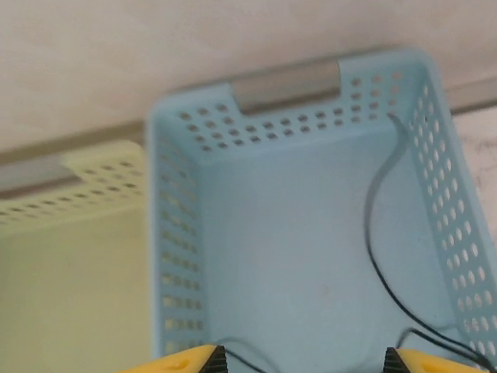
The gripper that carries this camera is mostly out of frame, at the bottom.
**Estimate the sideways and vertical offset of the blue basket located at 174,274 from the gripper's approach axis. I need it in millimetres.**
Left 92 mm and down 77 mm.

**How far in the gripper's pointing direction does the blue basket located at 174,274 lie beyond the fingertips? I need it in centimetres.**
About 15.1 cm.

